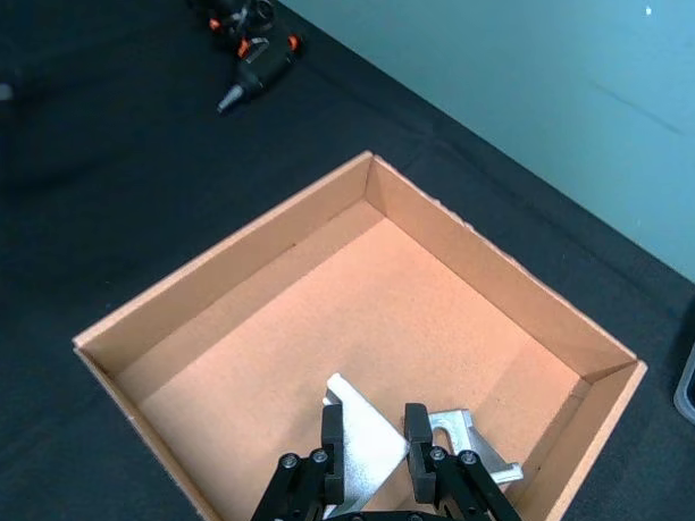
nearest pick (the spot at pixel (1, 87), the spot at pixel (521, 56))	The spot at pixel (1, 87).
the spot at pixel (7, 59) depth (from camera)	0.356 m.
the spot at pixel (579, 423) depth from viewpoint	0.234 m.
depth at the spot at pixel (568, 72)	0.563 m.
nearer to lens (the spot at pixel (67, 195) / the spot at pixel (417, 478))	The spot at pixel (417, 478).
